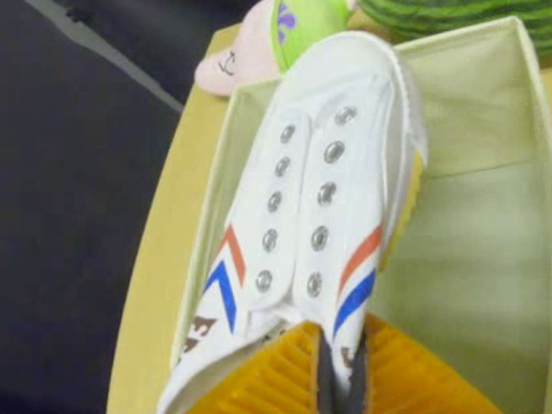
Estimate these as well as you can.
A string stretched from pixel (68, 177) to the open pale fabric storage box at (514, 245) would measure 84cm.
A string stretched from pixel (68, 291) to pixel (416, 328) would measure 86cm.
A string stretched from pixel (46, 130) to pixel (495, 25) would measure 84cm.
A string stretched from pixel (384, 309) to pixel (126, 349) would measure 35cm.
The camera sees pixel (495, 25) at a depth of 18cm.
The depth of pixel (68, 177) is 85cm.
